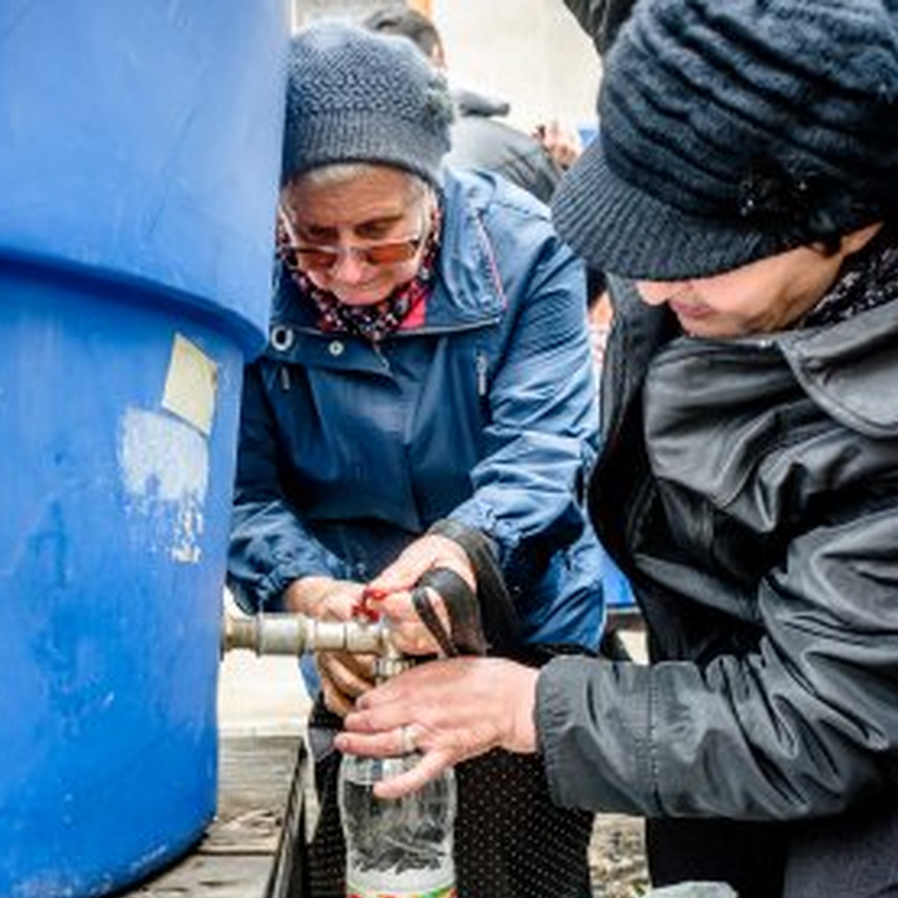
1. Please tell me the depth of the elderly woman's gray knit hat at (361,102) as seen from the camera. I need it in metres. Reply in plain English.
I'd say 2.18 m.
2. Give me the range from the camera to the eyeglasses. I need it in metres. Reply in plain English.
About 2.22 m from the camera.
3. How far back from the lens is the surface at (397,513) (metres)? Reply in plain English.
Roughly 2.46 m from the viewpoint.
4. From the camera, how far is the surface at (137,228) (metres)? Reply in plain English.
Roughly 1.62 m from the viewpoint.
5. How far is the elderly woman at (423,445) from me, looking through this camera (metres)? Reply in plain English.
Estimated at 2.40 m.
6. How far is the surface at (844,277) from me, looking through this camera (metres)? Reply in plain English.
I'd say 1.89 m.
